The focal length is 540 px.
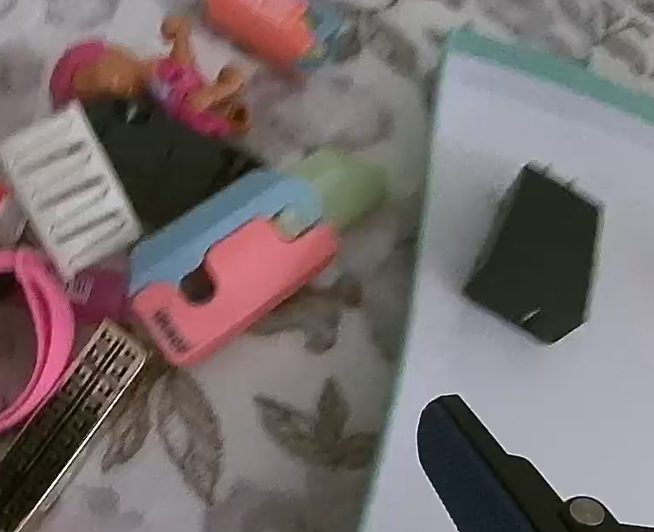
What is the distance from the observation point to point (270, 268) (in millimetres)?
171

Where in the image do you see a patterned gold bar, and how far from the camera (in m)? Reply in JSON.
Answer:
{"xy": [62, 435], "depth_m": 0.147}

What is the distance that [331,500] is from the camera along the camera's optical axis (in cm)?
16.5

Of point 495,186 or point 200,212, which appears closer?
point 200,212

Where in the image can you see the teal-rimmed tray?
(408, 305)

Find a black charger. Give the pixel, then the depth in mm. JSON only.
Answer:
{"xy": [534, 261], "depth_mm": 172}

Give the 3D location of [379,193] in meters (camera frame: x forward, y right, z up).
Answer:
(0.197, 0.020, 0.026)

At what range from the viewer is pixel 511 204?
182mm

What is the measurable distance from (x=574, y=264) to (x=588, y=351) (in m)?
0.042

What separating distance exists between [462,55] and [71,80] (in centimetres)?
16.7

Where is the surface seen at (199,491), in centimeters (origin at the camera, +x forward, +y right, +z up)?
(16.0, -3.8, -7.4)

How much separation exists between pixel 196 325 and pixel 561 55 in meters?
0.240

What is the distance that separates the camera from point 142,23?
236 mm

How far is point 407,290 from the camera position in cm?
19.7

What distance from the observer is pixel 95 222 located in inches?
6.30

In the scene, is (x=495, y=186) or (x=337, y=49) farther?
(x=337, y=49)

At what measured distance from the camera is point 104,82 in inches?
6.91

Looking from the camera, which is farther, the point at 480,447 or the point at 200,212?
the point at 200,212

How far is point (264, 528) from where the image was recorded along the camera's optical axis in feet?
0.519

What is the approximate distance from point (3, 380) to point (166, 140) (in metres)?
0.106
